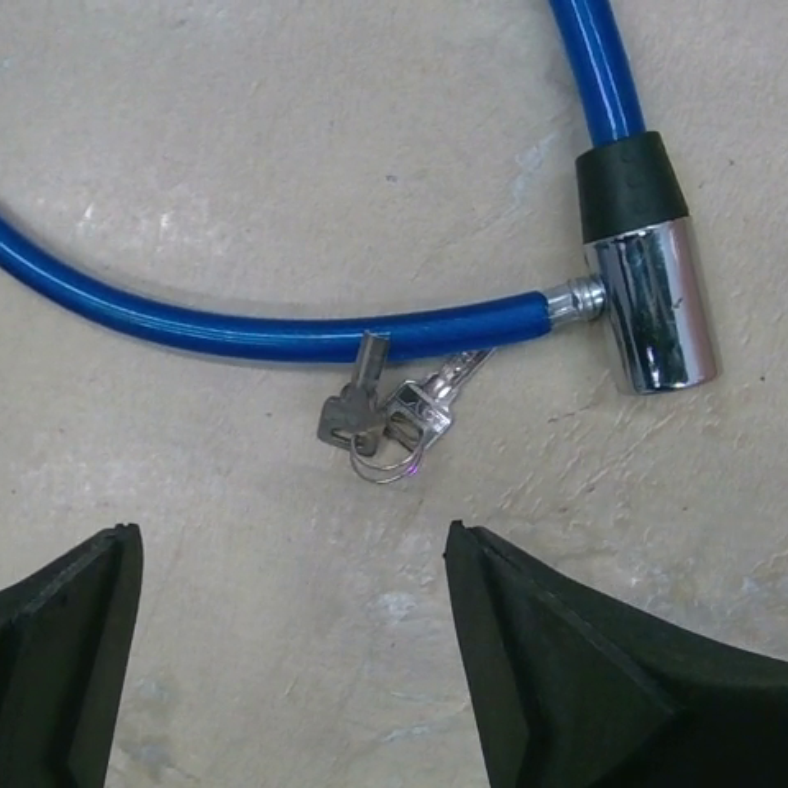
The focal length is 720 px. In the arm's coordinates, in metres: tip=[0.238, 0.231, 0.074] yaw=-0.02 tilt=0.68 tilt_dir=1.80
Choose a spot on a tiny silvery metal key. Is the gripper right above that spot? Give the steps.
Tiny silvery metal key: pixel (416, 409)
Where the gripper would land: (339, 460)
Error right in the image ≈ 0.022 m
Error up in the image ≈ 0.016 m
Image right, in the arm's axes = (cos(yaw), sin(yaw)) = (cos(-0.02), sin(-0.02)) = (1.000, -0.020)
Image up, in the arm's axes = (-sin(yaw), cos(yaw)) = (0.020, 1.000)
Move = error right · image right + error up · image up = 0.022 · (1.000, -0.020) + 0.016 · (0.020, 1.000) = (0.022, 0.016) m
New position = tip + move = (0.238, 0.231) + (0.022, 0.016) = (0.260, 0.247) m
Distance to move = √(0.022² + 0.016²) = 0.027 m
Lined up (within 0.02 m)? 0.027 ≥ 0.02, so no
